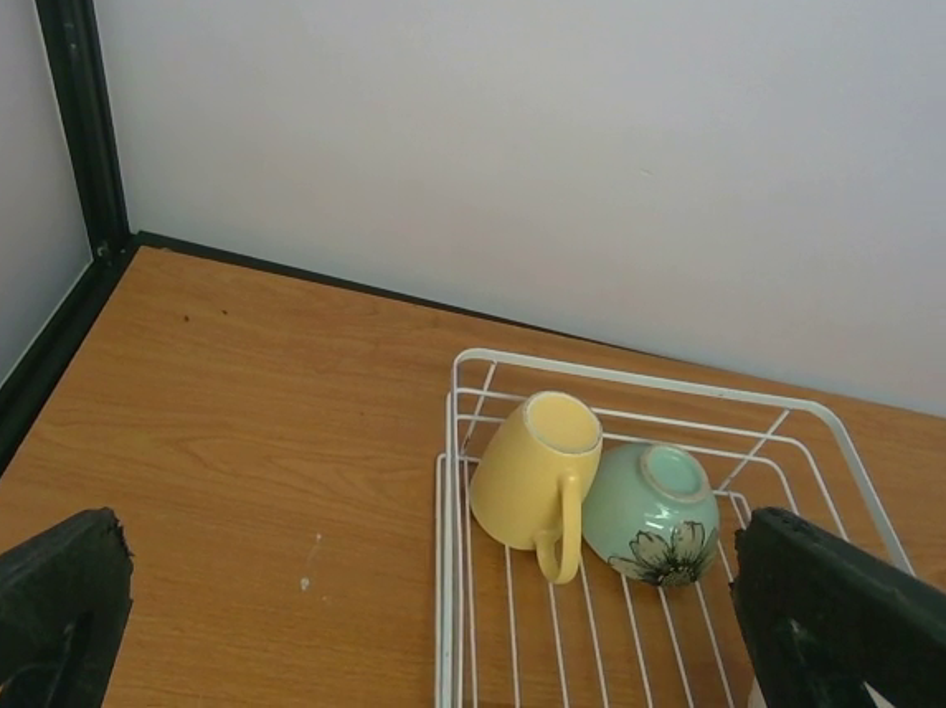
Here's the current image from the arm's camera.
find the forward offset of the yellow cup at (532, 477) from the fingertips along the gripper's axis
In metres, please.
0.278

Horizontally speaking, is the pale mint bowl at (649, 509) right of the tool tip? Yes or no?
Yes.

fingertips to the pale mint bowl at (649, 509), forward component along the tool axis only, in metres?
0.295

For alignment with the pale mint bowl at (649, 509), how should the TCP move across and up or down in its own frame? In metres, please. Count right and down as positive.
[0.163, 0.253]

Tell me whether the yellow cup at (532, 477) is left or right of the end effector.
right

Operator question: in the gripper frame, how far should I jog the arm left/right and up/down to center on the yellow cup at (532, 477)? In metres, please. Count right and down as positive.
[0.072, 0.211]

